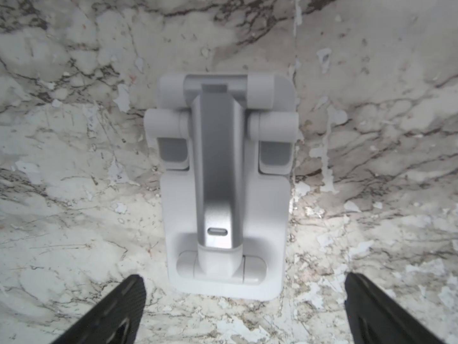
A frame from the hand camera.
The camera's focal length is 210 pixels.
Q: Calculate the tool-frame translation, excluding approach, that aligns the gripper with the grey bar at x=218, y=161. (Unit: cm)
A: Move the gripper 1.0 centimeters left and 5.0 centimeters up.
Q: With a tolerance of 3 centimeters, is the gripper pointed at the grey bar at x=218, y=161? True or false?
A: false
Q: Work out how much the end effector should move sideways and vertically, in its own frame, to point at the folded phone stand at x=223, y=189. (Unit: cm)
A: Shift 0.8 centimeters left and 3.9 centimeters up.
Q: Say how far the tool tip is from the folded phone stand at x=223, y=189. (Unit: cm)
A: Something like 4.3 centimeters.
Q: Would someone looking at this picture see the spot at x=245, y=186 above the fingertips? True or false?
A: True.
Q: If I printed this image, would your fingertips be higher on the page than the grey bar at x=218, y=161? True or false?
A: False.
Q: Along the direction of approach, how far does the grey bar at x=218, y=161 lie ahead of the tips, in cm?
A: 1.7 centimeters along the approach axis.
